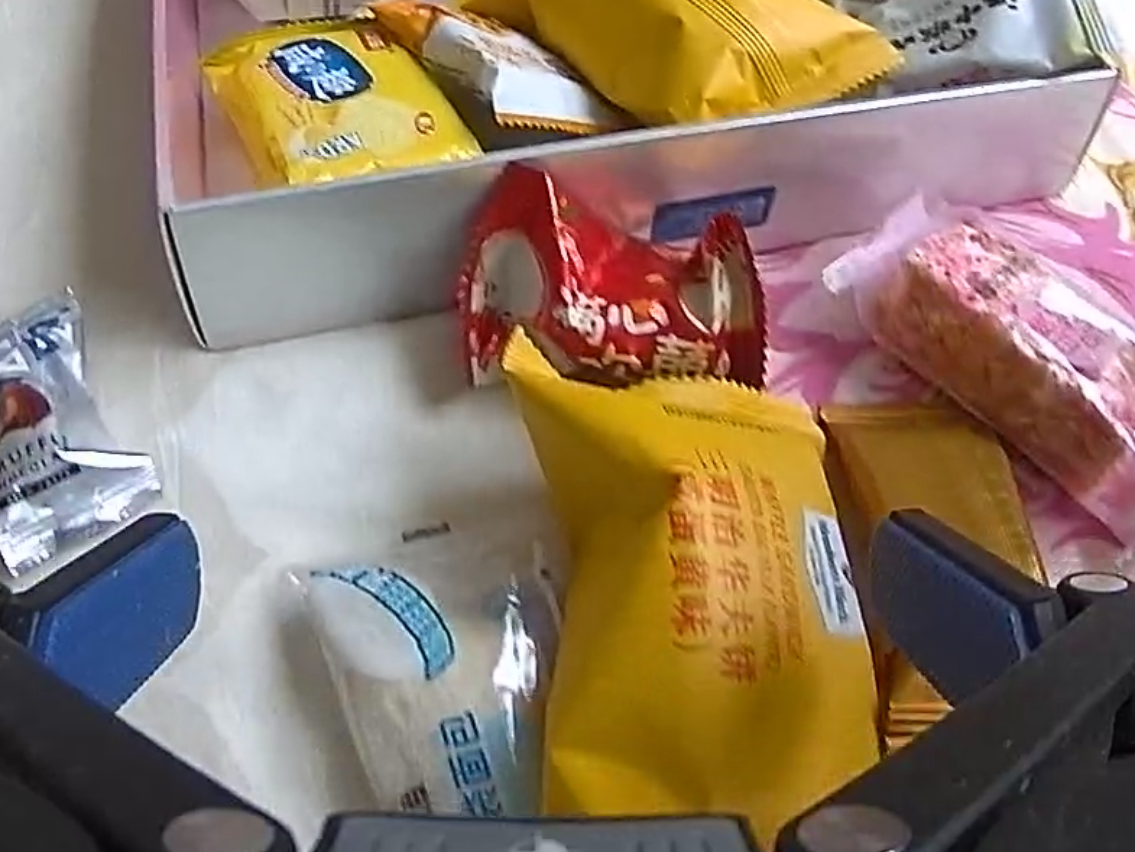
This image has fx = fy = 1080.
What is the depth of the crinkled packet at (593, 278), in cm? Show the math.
Actual size: about 6.6 cm
Opposite edges: (459, 271), (761, 287)
Apparent size = sqrt((761 - 459)^2 + (287 - 271)^2) = 302 px
Distance = focal length * actual size / apparent size = 1080 * 6.6 / 302 = 23.6 cm
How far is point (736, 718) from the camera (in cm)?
15.2
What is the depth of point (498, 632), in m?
0.189
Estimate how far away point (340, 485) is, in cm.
22.7
